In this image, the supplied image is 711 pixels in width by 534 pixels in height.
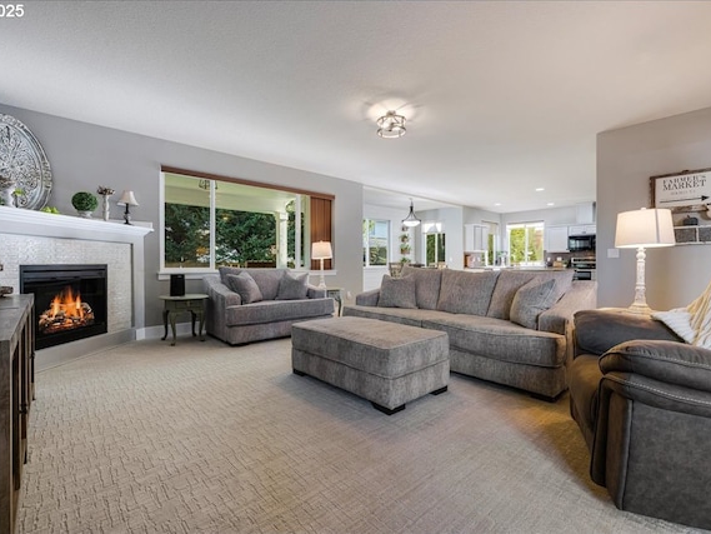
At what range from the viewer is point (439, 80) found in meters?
2.96

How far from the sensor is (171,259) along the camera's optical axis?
4.96 m

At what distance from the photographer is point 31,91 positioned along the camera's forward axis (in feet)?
11.0

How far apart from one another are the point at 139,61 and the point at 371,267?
23.5 ft

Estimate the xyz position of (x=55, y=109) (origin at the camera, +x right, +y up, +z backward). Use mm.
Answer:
(-3193, 1679, -3773)

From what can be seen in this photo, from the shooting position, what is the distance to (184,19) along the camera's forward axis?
227 centimetres

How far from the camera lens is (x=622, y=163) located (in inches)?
156

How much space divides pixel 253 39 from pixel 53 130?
3.02 m

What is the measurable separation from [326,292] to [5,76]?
4.09 metres

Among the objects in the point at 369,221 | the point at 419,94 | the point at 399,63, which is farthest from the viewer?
the point at 369,221

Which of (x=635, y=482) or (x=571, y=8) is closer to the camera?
(x=635, y=482)

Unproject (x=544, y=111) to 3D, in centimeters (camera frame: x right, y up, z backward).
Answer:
(198, 162, -354)

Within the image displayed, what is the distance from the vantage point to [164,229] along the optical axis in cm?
478

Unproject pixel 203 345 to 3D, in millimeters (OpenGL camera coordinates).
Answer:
(-1816, -942, -4170)

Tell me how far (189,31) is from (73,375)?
9.68 ft

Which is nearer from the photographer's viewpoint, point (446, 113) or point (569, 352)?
point (569, 352)

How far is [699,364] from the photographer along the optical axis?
114 cm

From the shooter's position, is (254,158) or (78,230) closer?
(78,230)

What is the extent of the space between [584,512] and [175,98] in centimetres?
427

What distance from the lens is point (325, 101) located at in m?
3.41

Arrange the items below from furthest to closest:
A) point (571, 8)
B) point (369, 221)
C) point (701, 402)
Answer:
point (369, 221) > point (571, 8) > point (701, 402)

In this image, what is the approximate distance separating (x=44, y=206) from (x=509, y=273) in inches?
195

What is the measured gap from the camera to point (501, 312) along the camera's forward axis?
3.19 m
